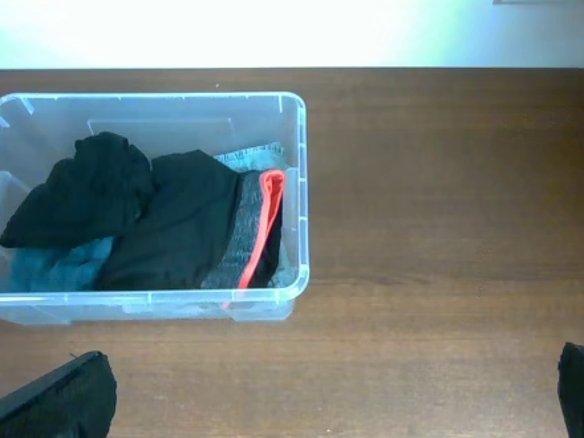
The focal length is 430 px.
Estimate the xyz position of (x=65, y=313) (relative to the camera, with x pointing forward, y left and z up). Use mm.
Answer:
(488, 248, -105)

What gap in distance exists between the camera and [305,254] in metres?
0.440

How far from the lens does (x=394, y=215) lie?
2.036 feet

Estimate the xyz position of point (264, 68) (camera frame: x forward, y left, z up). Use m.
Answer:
(0.784, 0.048, 0.273)

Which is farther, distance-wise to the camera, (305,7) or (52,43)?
(52,43)

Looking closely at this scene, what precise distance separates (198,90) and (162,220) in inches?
12.91

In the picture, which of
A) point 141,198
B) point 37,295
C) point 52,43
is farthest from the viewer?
point 52,43

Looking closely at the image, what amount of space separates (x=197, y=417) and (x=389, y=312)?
0.260 metres

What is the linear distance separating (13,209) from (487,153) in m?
0.679

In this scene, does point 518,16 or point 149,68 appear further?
point 149,68

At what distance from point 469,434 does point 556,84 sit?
0.637 metres

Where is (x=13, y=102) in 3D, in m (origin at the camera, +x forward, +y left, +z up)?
(0.561, 0.349, 0.146)

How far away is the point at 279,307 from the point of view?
0.456 meters

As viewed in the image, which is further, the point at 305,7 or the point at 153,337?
the point at 305,7

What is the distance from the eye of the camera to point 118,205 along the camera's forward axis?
0.498 metres

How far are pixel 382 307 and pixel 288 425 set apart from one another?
18.1 cm

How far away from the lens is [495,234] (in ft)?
1.974

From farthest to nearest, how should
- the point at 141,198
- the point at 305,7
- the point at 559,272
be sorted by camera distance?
the point at 305,7 → the point at 559,272 → the point at 141,198

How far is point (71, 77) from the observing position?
78.0 cm

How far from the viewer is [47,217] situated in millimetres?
495

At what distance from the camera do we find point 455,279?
0.567 meters

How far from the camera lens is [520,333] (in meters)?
0.528

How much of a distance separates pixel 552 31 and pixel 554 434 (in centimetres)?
64.0
